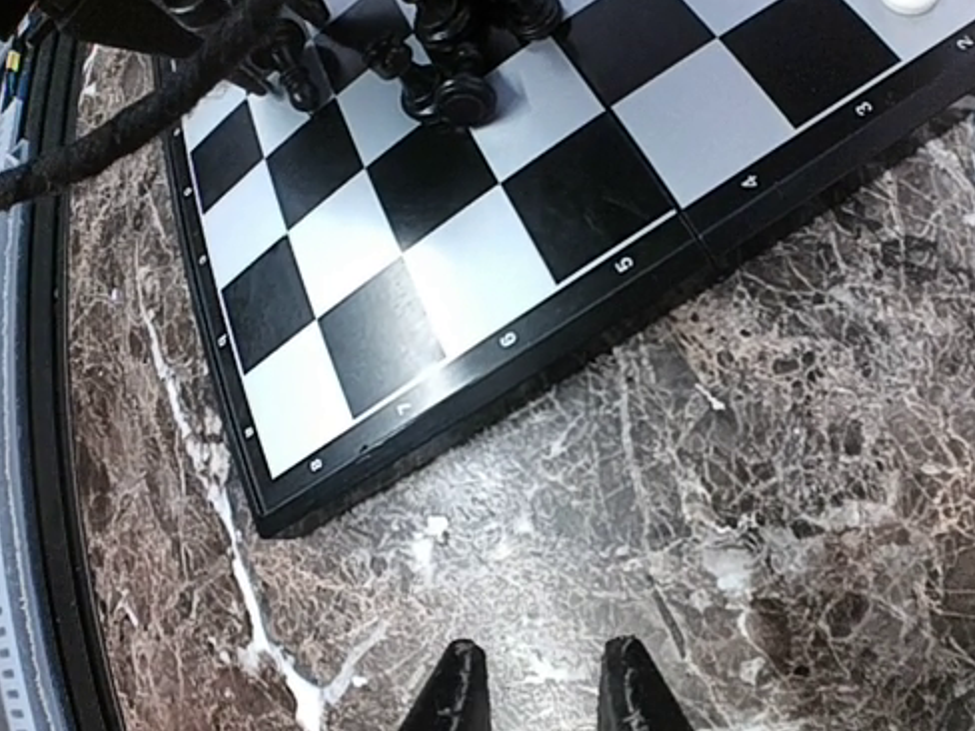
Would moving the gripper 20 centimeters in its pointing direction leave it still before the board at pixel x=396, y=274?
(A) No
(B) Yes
A
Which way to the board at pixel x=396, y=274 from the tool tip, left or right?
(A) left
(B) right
A
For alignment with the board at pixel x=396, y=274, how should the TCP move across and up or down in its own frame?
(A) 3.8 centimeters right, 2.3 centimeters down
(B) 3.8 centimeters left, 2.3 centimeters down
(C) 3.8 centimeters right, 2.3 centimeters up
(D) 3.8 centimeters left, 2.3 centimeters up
D
